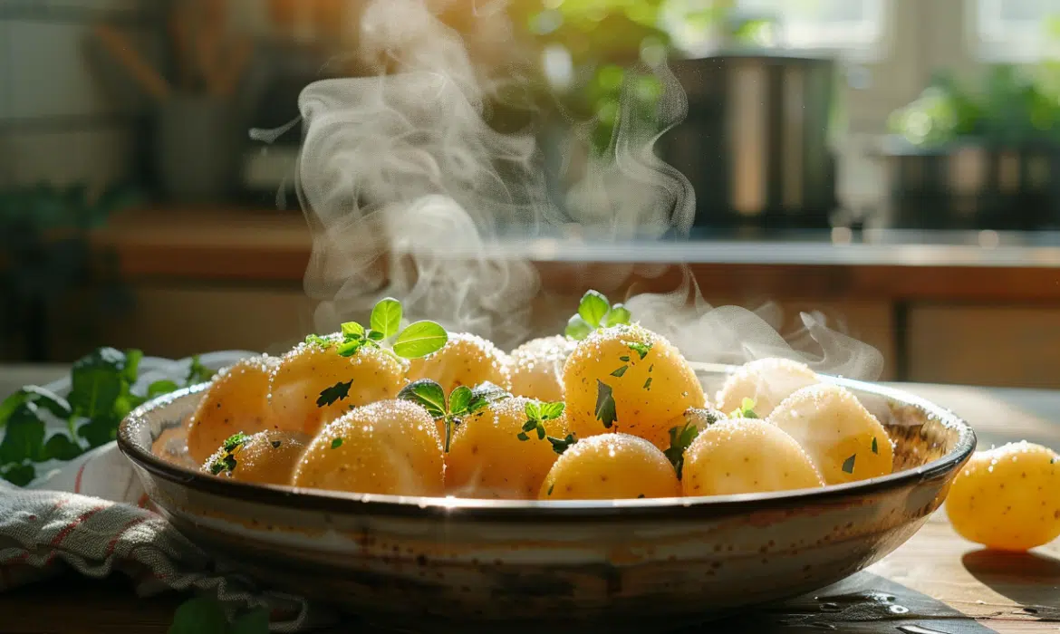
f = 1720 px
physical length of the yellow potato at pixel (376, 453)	0.050 m.
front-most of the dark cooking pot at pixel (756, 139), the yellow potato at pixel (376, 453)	The yellow potato.
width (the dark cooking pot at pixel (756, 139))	0.187 m.
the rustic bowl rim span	0.272 m.
